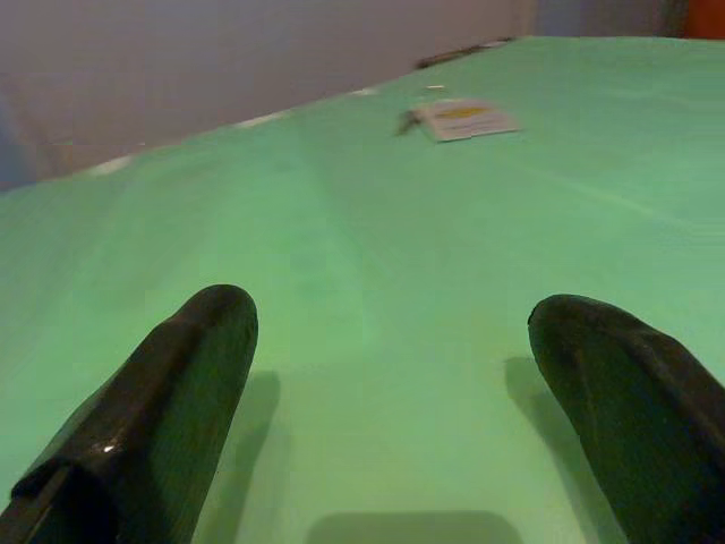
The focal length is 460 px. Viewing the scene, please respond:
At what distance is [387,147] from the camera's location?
0.31m

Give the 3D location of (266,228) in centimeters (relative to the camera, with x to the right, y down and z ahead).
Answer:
(-5.1, -2.3, 23.5)

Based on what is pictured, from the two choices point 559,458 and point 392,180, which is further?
point 392,180

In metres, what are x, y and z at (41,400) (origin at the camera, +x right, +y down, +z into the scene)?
(-0.108, 0.042, 0.153)

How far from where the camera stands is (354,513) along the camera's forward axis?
99 millimetres

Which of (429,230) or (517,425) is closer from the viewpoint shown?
(517,425)

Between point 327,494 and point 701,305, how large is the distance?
12.8cm

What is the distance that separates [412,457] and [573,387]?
0.138ft

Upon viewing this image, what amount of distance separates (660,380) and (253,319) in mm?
77

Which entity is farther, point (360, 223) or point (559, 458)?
point (360, 223)

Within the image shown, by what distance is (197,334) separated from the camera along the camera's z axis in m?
0.07

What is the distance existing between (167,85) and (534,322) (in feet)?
2.90

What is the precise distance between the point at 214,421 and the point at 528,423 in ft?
0.24

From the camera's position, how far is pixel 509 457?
105mm

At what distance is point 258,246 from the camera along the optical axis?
0.22m

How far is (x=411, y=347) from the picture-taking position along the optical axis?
0.14 m

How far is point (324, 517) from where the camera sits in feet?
0.33

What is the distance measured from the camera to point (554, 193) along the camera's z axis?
224 millimetres

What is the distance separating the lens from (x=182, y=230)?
9.93 inches

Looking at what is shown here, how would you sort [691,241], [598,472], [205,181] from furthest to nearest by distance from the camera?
[205,181], [691,241], [598,472]

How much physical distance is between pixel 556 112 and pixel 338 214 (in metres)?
0.18

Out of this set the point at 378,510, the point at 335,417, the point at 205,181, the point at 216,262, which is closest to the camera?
the point at 378,510

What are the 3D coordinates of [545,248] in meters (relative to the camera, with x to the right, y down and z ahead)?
(0.071, -0.010, 0.185)
